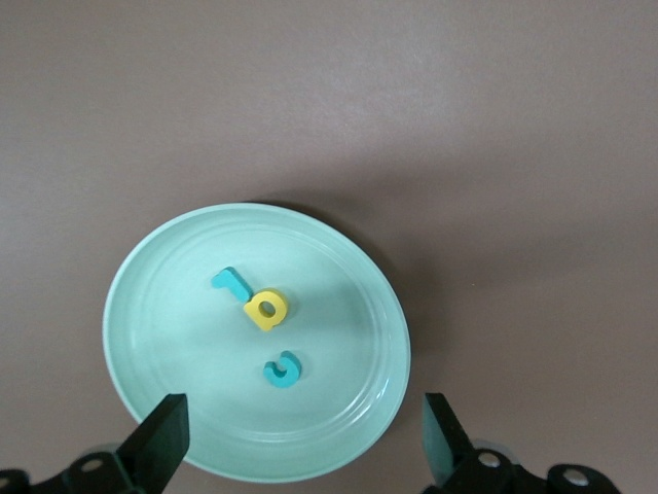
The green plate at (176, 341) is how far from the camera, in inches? 10.7 inches
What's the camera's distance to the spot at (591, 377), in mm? 269 millimetres
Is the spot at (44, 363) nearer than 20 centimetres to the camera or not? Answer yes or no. No
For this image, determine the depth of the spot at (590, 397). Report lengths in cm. 27.3 centimetres
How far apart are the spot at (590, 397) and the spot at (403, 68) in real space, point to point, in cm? 25.2 centimetres
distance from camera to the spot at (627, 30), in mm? 215 millimetres
